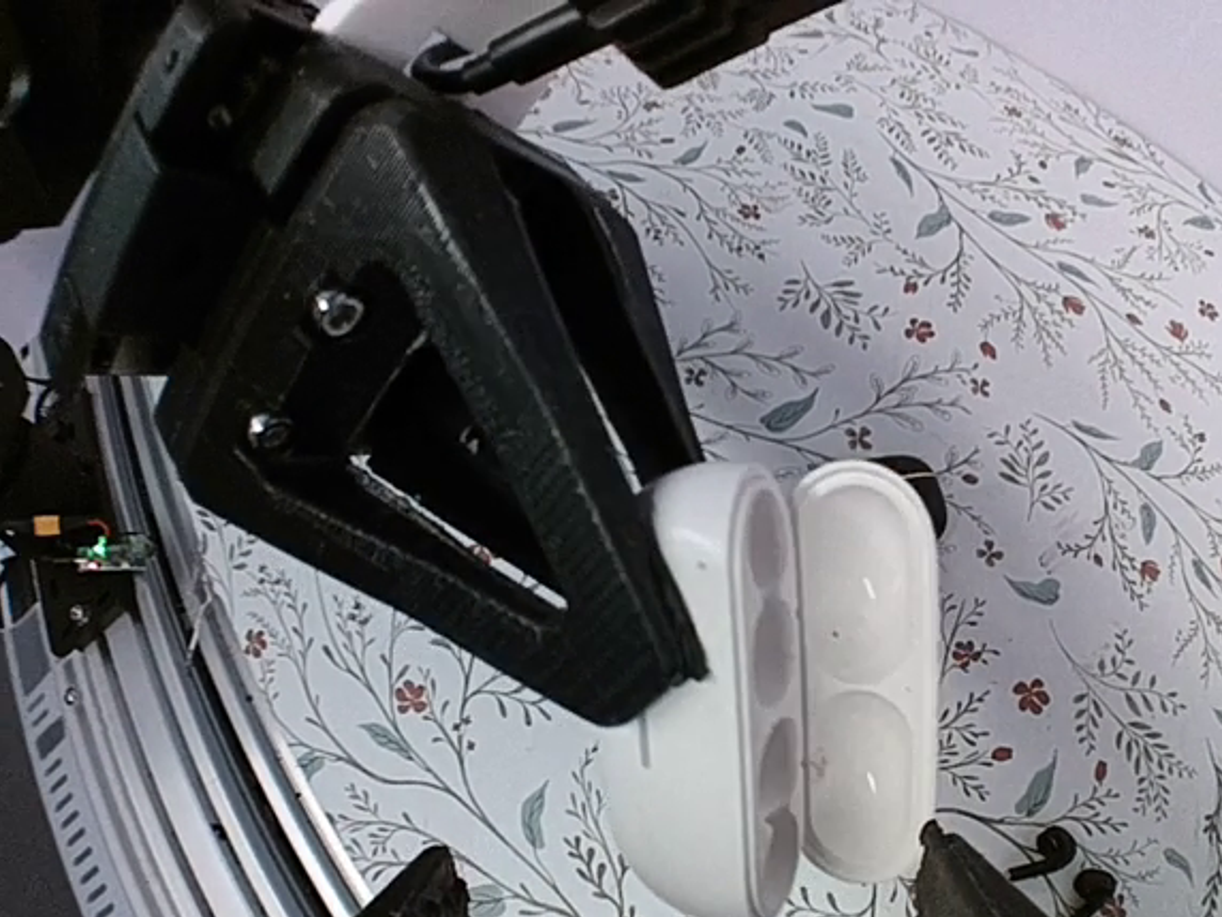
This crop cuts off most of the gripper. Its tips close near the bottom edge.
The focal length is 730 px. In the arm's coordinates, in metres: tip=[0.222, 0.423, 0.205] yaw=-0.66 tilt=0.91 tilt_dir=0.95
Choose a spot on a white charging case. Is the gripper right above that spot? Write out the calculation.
White charging case: pixel (800, 749)
Going straight down, the gripper lands at: (692, 882)
Gap right in the picture: about 0.016 m
Gap up in the picture: about 0.019 m
Picture right, in the arm's axes = (cos(yaw), sin(yaw)) = (cos(-0.66), sin(-0.66)) = (0.790, -0.613)
Picture up, in the arm's axes = (-sin(yaw), cos(yaw)) = (0.613, 0.790)
Move = gap right * picture right + gap up * picture up = 0.016 * (0.790, -0.613) + 0.019 * (0.613, 0.790) = (0.024, 0.005) m
Target = tip + move = (0.222, 0.423) + (0.024, 0.005) = (0.246, 0.428) m
Length of the move = sqrt(0.024^2 + 0.005^2) = 0.025 m
Lined up (within 0.02 m)? 0.025 >= 0.02, so no
